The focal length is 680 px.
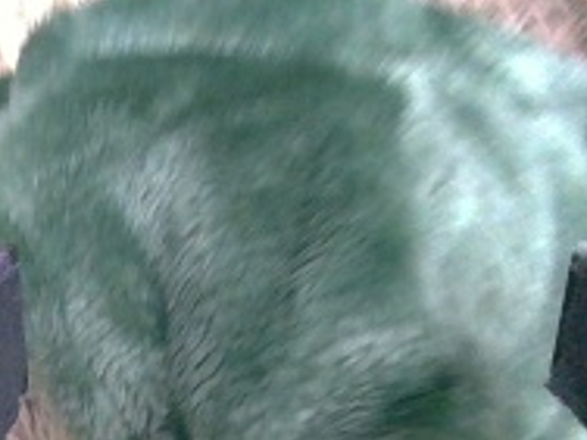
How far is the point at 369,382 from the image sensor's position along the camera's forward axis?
0.360 ft

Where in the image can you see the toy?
[304, 288]

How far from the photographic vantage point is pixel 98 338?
137 mm

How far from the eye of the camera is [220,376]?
0.437ft

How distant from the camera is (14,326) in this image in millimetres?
92

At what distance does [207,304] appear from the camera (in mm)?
137

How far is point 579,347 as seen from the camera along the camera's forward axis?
98 mm

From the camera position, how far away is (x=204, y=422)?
13.2 centimetres
